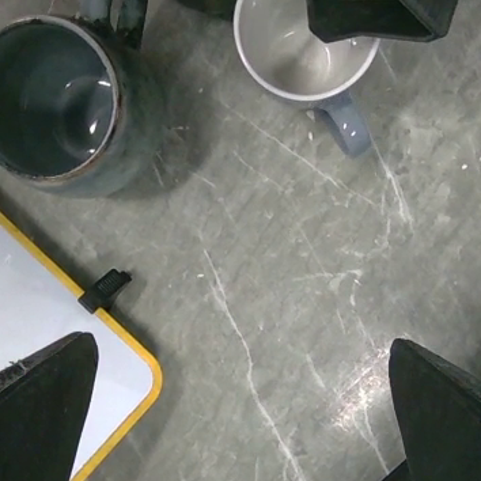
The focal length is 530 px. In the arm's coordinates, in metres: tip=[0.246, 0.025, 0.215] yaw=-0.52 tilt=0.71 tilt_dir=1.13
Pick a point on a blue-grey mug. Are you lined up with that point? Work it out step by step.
Blue-grey mug: pixel (64, 97)
Where the gripper would land, going straight down: (276, 260)
Error right in the picture ~ -0.134 m
Error up in the picture ~ 0.105 m
Picture right, in the arm's axes = (cos(yaw), sin(yaw)) = (cos(-0.52), sin(-0.52)) = (0.868, -0.497)
Picture up, in the arm's axes = (-sin(yaw), cos(yaw)) = (0.497, 0.868)
Move = error right * picture right + error up * picture up = -0.134 * (0.868, -0.497) + 0.105 * (0.497, 0.868) = (-0.064, 0.158) m
Goal = tip + move = (0.246, 0.025) + (-0.064, 0.158) = (0.182, 0.183) m
Length of the move = sqrt((-0.064)**2 + 0.158**2) = 0.170 m
Lined up (within 0.02 m)? 0.170 >= 0.02, so no
